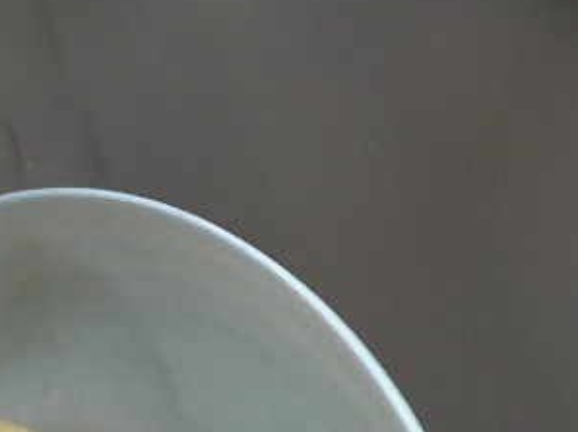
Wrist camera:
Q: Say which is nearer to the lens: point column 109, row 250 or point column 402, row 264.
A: Point column 109, row 250.
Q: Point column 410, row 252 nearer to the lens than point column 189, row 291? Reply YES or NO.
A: NO.
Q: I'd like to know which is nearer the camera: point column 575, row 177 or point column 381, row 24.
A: Point column 575, row 177.
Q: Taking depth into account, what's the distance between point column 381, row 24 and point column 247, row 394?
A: Approx. 27.9 cm.
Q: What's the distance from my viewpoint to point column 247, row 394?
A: Approx. 19.9 cm.
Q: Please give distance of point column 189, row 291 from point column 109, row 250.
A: Approx. 2.1 cm.
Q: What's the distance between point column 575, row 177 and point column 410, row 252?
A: Approx. 8.2 cm.
